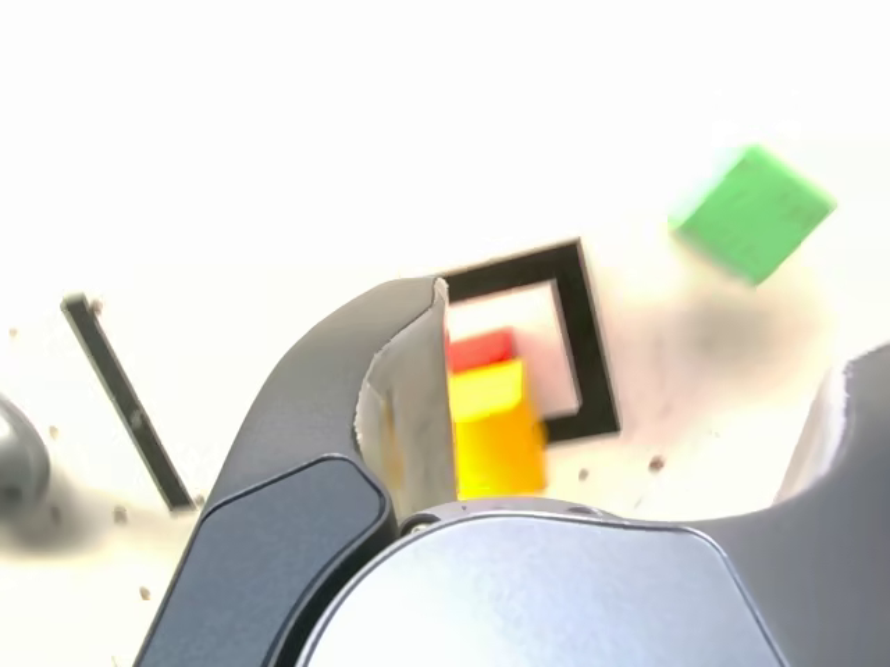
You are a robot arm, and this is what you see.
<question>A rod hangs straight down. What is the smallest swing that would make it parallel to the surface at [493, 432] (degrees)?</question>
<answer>75</answer>
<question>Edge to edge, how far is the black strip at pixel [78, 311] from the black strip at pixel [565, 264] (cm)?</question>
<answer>20.3</answer>
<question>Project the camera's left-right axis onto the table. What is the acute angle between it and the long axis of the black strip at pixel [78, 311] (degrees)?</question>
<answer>72</answer>
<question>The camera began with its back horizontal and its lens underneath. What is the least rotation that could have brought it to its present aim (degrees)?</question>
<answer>22</answer>
